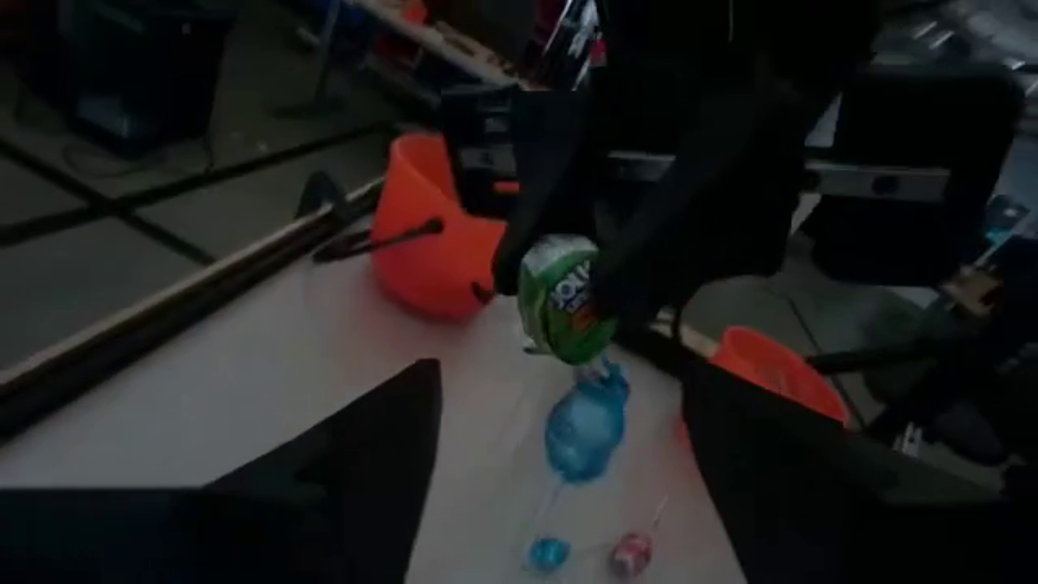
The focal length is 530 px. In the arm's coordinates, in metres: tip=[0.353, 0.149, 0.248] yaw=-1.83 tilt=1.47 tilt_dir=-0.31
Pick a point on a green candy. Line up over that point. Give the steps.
Green candy: pixel (566, 296)
Where the gripper would land: below the picture
Offset right in the picture ≈ -0.002 m
Offset up in the picture ≈ 0.028 m
Picture right, in the arm's axes = (cos(yaw), sin(yaw)) = (cos(-1.83), sin(-1.83)) = (-0.256, -0.967)
Picture up, in the arm's axes = (-sin(yaw), cos(yaw)) = (0.967, -0.256)
Move = offset right × picture right + offset up × picture up = -0.002 × (-0.256, -0.967) + 0.028 × (0.967, -0.256) = (0.028, -0.005) m
Target = tip + move = (0.353, 0.149) + (0.028, -0.005) = (0.381, 0.144) m
Length of the move = √(0.028² + (-0.005)²) = 0.028 m
Lined up already (within 0.02 m)? 0.028 ≥ 0.02, so no
